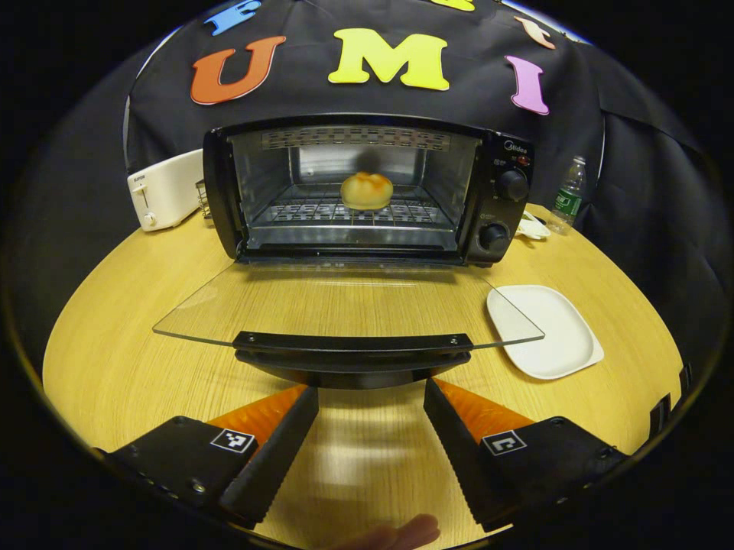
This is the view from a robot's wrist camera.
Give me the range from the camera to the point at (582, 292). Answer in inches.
Close to 8.8 inches.
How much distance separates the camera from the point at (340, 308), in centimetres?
That's 20.7 centimetres.
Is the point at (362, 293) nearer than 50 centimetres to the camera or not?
yes
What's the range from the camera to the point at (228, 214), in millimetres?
About 200 millimetres.
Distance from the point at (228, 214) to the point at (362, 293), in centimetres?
They're about 15.7 centimetres apart.
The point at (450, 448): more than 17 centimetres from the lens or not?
no
